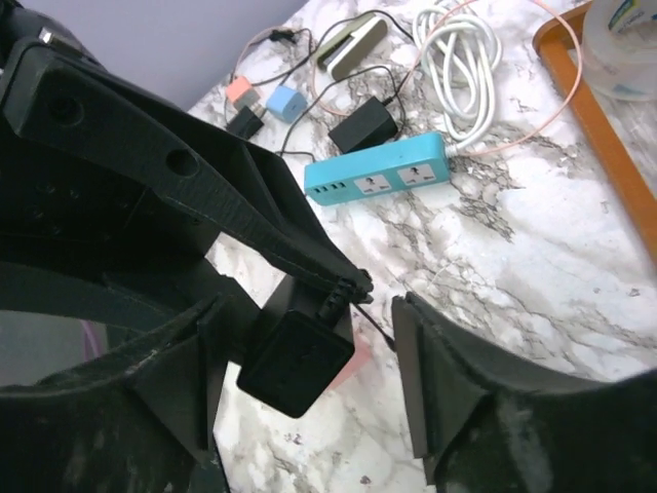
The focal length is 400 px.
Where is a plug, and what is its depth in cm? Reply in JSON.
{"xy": [371, 125], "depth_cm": 47.1}
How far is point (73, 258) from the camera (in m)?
0.139
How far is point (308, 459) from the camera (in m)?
0.390
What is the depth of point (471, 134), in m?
0.426
